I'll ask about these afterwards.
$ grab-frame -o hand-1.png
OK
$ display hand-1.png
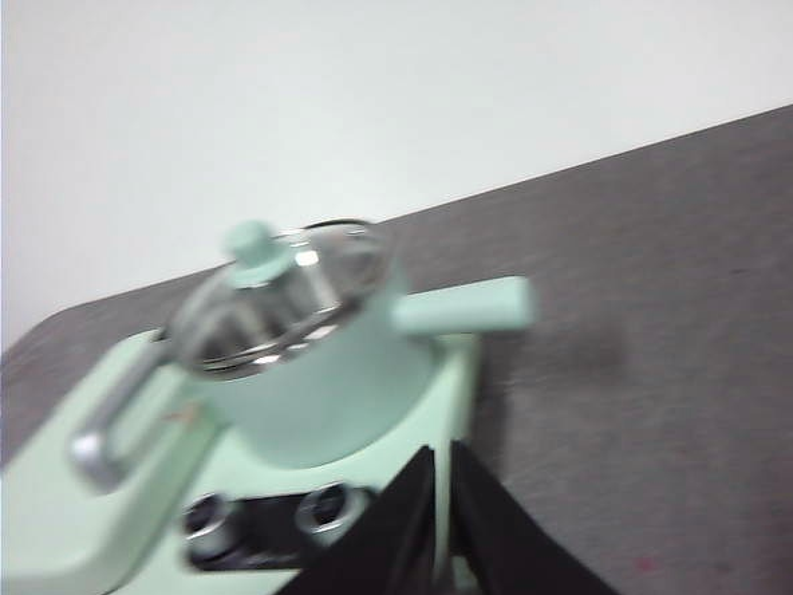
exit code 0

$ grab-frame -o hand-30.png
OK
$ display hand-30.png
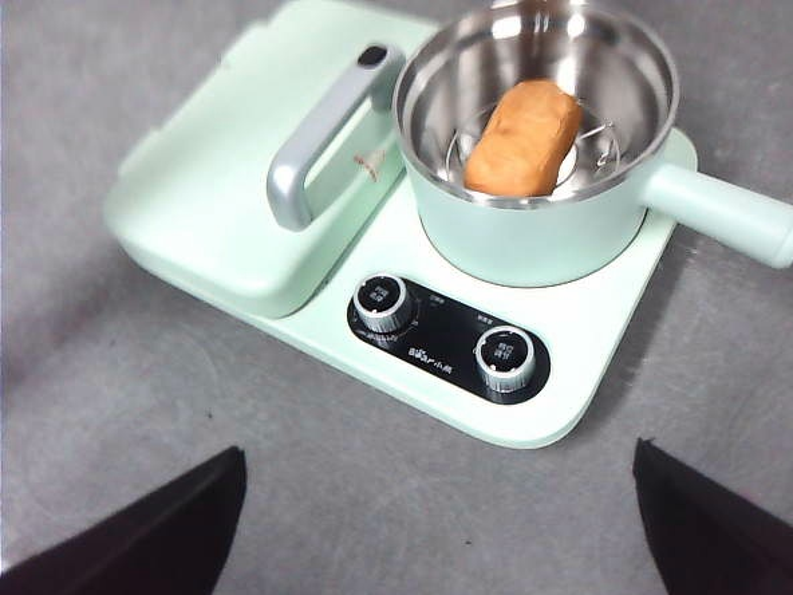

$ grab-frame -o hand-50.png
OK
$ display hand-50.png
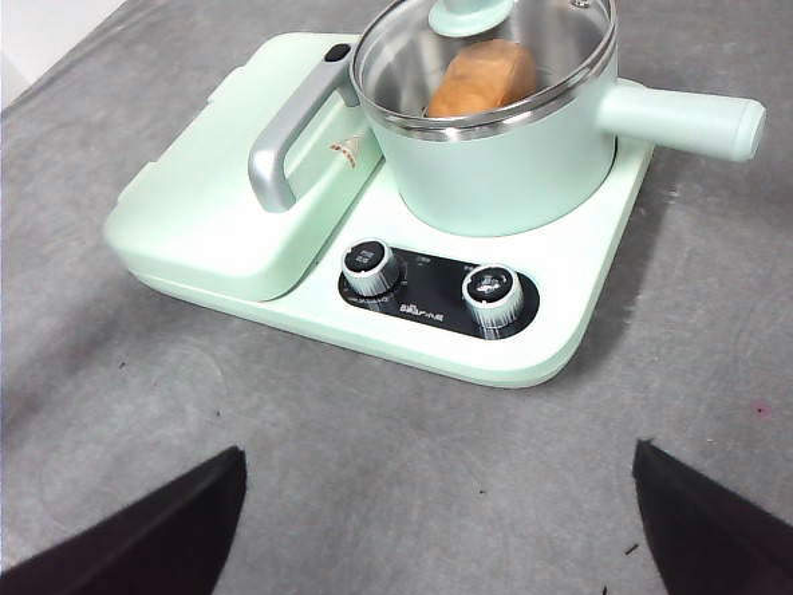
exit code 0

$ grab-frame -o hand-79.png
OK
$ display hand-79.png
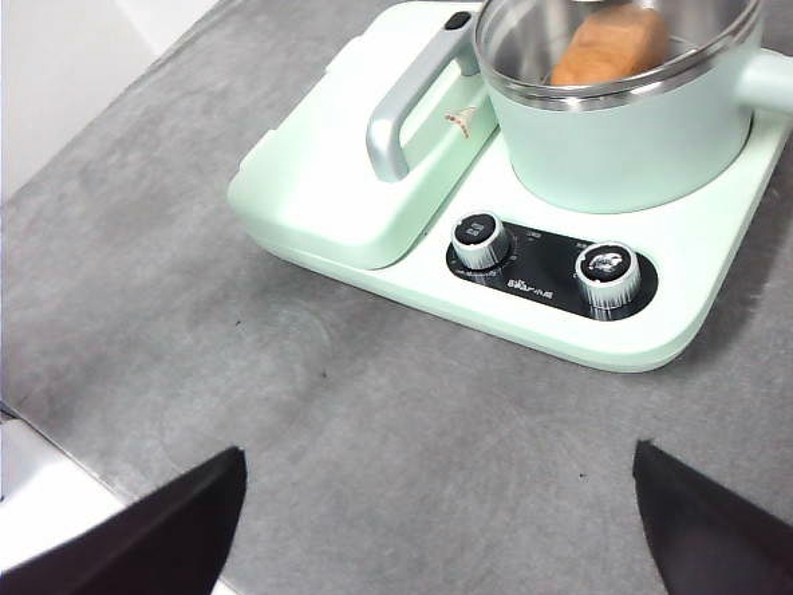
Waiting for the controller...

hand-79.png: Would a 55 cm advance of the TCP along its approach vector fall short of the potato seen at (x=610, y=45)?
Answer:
no
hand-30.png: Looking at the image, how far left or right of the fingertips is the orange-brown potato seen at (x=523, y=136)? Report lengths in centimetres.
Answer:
4.5 cm to the right
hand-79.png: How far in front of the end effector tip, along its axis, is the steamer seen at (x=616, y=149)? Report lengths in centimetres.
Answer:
23.9 cm
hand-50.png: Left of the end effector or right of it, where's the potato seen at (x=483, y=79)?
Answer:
right
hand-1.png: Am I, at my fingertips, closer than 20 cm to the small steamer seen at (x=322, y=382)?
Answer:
no
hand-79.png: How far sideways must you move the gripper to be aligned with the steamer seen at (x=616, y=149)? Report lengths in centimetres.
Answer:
9.7 cm to the right
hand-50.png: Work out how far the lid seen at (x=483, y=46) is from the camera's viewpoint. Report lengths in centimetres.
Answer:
36.0 cm
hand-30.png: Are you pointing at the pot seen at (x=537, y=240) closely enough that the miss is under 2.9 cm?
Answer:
no
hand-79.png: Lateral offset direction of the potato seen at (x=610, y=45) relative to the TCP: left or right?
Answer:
right
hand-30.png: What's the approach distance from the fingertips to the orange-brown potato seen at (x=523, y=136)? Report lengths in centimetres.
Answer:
23.6 cm
